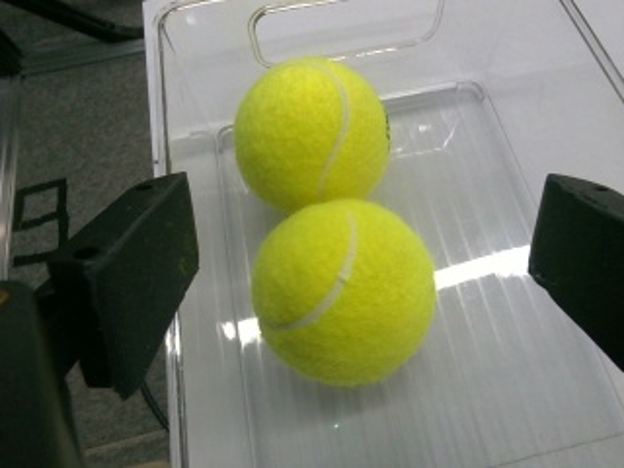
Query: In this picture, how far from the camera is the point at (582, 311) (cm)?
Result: 8.2
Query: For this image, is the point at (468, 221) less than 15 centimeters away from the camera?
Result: No.
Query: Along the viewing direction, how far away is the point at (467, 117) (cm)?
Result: 22.3
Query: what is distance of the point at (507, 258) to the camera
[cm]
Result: 18.9
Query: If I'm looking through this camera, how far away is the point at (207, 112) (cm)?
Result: 22.8
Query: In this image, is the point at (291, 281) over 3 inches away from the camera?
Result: Yes.
